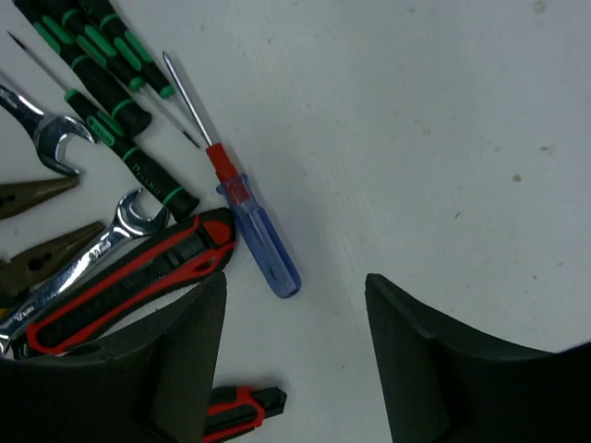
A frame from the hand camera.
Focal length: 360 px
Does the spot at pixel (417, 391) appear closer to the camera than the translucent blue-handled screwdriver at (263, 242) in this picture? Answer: Yes
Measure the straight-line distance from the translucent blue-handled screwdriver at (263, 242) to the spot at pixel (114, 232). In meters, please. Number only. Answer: 0.092
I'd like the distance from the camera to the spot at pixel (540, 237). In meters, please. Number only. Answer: 0.244
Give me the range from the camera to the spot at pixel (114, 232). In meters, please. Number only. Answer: 0.222
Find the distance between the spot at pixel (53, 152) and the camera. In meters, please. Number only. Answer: 0.214
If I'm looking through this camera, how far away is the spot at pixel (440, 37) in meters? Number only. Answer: 0.223
